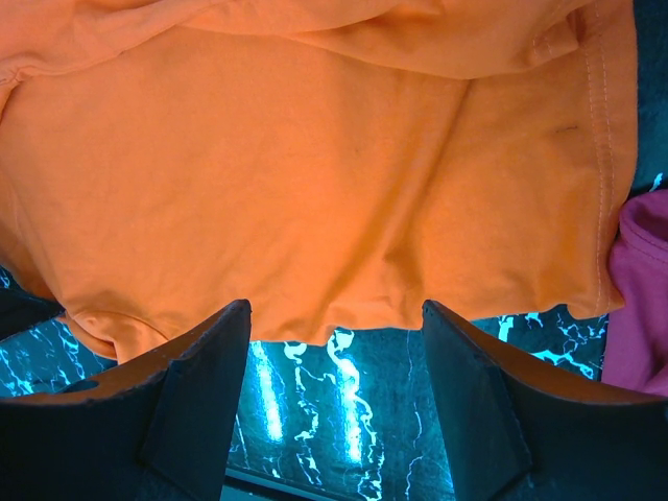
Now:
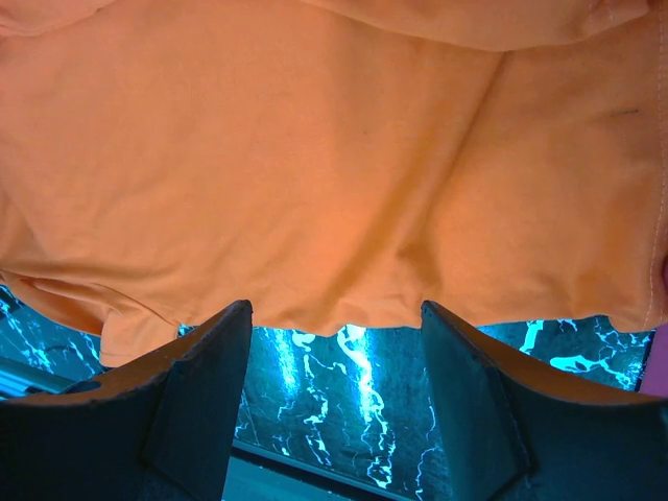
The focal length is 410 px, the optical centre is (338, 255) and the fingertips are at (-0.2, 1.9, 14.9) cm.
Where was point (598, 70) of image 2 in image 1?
[544, 94]
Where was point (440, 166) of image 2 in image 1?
[421, 178]
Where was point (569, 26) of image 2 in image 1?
[518, 58]
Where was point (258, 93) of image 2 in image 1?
[262, 120]
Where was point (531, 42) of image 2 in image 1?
[490, 71]
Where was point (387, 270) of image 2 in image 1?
[375, 273]
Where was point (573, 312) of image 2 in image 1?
[538, 305]
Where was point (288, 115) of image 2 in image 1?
[289, 138]
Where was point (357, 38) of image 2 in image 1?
[348, 71]
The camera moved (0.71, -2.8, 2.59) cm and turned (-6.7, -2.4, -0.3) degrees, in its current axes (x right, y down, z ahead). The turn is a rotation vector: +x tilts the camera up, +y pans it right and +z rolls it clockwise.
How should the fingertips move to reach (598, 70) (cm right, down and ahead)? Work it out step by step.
Match in image 1: (544, 94)
Lens distortion: small
With the camera's turn undone = (544, 94) rotated by (6.7, 2.4, 0.3) degrees = (579, 32)
Shift in y = 32 - 70 = -38 px
Pixels from centre = 32 - 255 = -223 px
Depth = (focal length * move down - pixels from centre * move ahead) / shift = (410 * (-2.8) - (-223) * 2.59) / (-38) = (-1148 - (-577.57)) / (-38) = -570.43 / (-38) = 15.0 cm
Right of the camera ~ 9.6 cm
Down from the camera ~ -6.9 cm
From the fingertips = (right, down, depth) - fingertips = (9.6, -6.9, 15.0) - (-0.2, 1.9, 14.9) = (9.8, -8.8, 0.1) cm
Between the fingers? no
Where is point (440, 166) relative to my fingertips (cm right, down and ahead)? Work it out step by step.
Match in image 1: (421, 178)
Lens distortion: small
With the camera's turn undone = (421, 178) rotated by (6.7, 2.4, 0.3) degrees = (442, 127)
Shift in y = 127 - 166 = -39 px
Pixels from centre = 127 - 255 = -128 px
Depth = (focal length * move down - pixels from centre * move ahead) / shift = (410 * (-2.8) - (-128) * 2.59) / (-39) = (-1148 - (-331.52)) / (-39) = -816.48 / (-39) = 20.9 cm
Right of the camera = (x - centre x) * depth / focal length = (440 - 338) * 20.9 / 410 = 5.2 cm
Down from the camera = (y - centre y) * depth / focal length = (166 - 255) * 20.9 / 410 = -4.5 cm
From the fingertips = (right, down, depth) - fingertips = (5.2, -4.5, 20.9) - (-0.2, 1.9, 14.9) = (5.4, -6.4, 6.0) cm
Between the fingers? no
